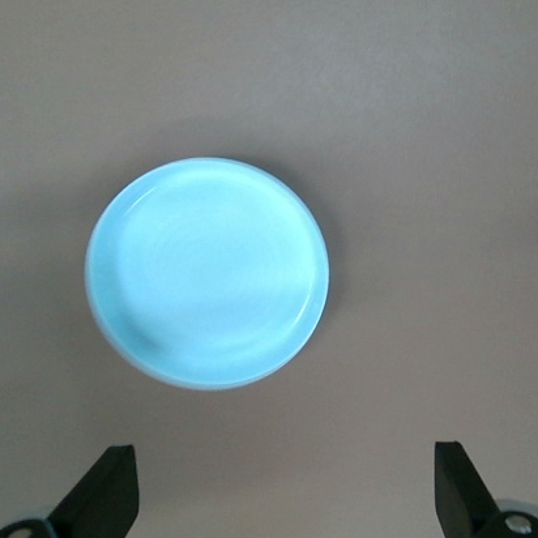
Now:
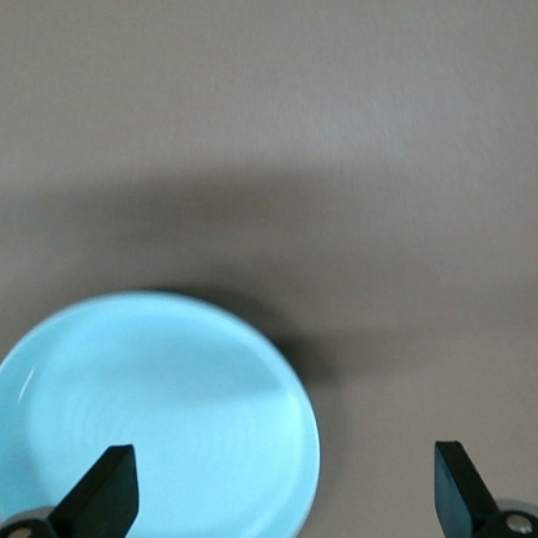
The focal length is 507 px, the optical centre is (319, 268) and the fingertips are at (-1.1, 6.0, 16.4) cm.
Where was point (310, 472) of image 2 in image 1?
[313, 315]
